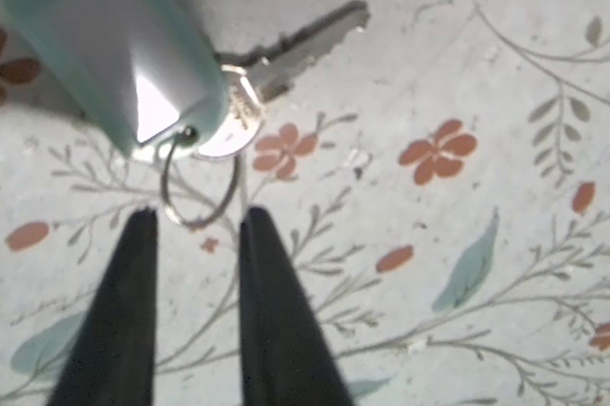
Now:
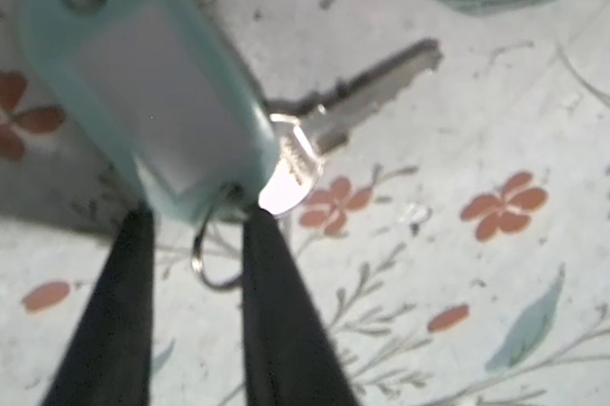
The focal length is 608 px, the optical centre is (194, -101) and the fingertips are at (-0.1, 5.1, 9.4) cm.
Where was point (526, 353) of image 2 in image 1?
[469, 294]
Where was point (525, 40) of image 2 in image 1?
out of view
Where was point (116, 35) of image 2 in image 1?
out of view
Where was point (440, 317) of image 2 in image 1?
[387, 257]
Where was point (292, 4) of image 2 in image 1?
out of view
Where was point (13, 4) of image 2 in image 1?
out of view
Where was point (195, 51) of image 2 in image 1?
[152, 9]
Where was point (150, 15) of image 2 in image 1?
out of view
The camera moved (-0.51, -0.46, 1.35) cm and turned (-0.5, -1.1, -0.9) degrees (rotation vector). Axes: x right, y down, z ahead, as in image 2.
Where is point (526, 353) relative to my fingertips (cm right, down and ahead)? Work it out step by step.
Same point in image 1: (469, 294)
Lens distortion: small
Corrected for the turn = (469, 294) rotated by (0.5, 1.1, 0.9) degrees = (475, 294)
Disparity in y = 294 − 353 = -59 px
Pixels from centre = 294 − (-101) = 395 px
Depth = (focal length × move down − pixels from centre × move ahead) ÷ disparity = (608 × (-0.46) − 395 × 1.35) ÷ (-59) = (-279.68 − 533.25) ÷ (-59) = -812.93 ÷ (-59) = 13.8 cm
Right of the camera ≈ 7.6 cm
Down from the camera ≈ 9.7 cm
From the fingertips = (right, down, depth) − fingertips = (7.6, 9.7, 13.8) − (-0.1, 5.1, 9.4) = (7.7, 4.6, 4.4) cm
Between the fingers? no
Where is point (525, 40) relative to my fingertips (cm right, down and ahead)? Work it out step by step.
Same point in image 1: out of view, so can't triangulate
Estimated depth ≈ 9.9 cm
Right of the camera = (x − centre x) × depth ÷ focal length = (525 − 194) × 9.9 ÷ 608 = 5.4 cm
Down from the camera = (y − centre y) × depth ÷ focal length = (40 − (-101)) × 9.9 ÷ 608 = 2.3 cm
From the fingertips = (right, down, depth) − fingertips = (5.4, 2.3, 9.9) − (-0.1, 5.1, 9.4) = (5.5, -2.8, 0.5) cm
Between the fingers? no
